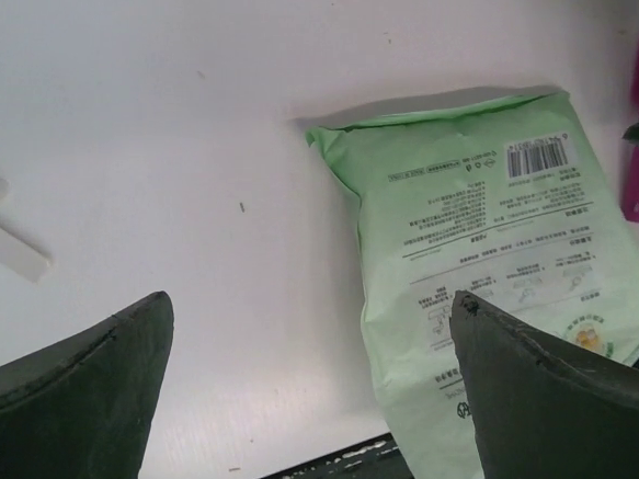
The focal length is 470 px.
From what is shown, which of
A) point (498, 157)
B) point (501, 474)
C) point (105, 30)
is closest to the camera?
point (501, 474)

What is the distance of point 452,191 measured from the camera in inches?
14.69

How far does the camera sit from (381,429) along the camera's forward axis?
15.80 inches

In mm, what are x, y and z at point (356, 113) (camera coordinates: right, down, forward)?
(31, -106, 399)

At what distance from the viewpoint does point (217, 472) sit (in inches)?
14.19

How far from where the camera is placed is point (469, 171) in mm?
379

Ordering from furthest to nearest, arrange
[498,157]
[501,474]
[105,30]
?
[498,157]
[105,30]
[501,474]

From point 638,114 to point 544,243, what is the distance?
0.21 meters

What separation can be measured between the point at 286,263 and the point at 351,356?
3.79 inches

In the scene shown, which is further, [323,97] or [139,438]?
[323,97]

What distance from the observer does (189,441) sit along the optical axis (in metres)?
0.35

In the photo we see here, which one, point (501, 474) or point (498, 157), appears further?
point (498, 157)

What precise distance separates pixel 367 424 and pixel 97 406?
1.103 feet

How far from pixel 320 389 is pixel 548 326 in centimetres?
20.4

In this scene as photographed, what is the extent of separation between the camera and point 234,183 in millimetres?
369

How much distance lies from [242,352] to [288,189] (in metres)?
0.14

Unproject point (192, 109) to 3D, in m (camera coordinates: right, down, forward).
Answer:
(-0.097, -0.100, 0.360)

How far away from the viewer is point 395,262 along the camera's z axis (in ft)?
1.16

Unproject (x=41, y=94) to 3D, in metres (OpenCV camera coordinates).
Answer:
(-0.197, -0.102, 0.330)

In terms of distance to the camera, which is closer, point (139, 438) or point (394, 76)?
point (139, 438)

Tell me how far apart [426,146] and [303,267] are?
13.8cm

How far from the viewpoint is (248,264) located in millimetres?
371

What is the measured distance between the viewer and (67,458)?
8.5 cm
